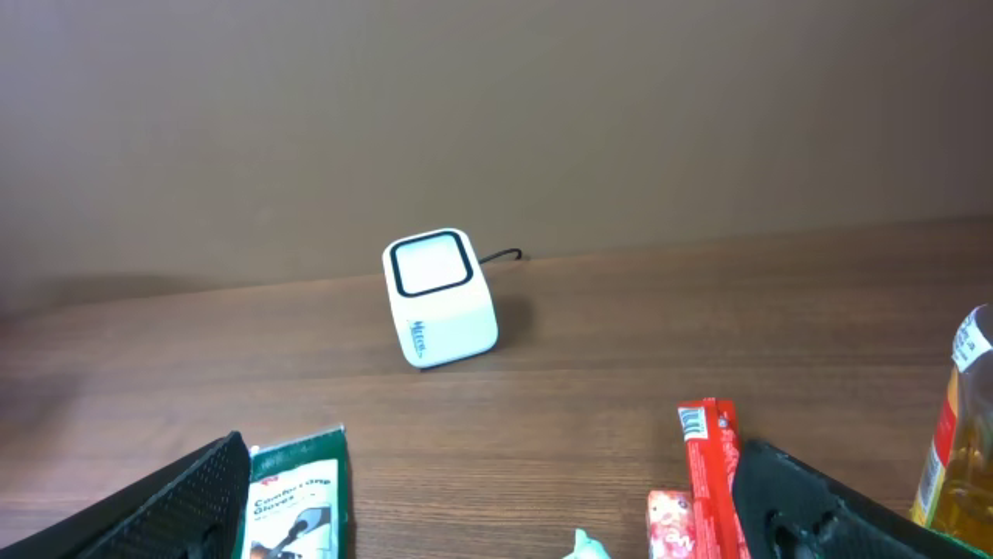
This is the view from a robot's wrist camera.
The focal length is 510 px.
Q1. the white barcode scanner how wide
Round it.
A1. 3 inches

Q2. Can you estimate how far the white barcode scanner at (436,281) is from the teal packet at (295,519)? Round it.
A2. 9 inches

Q3. How far is the teal packet at (295,519) from me, looking through this camera? Round it.
A3. 13 inches

